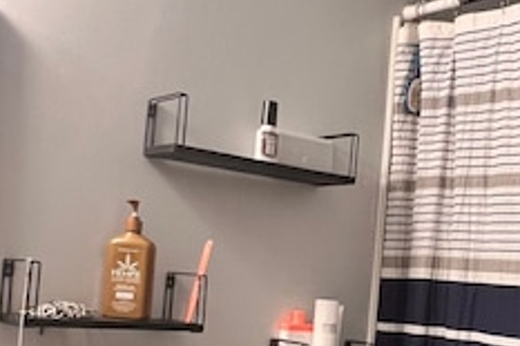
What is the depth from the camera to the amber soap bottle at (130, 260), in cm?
159.9
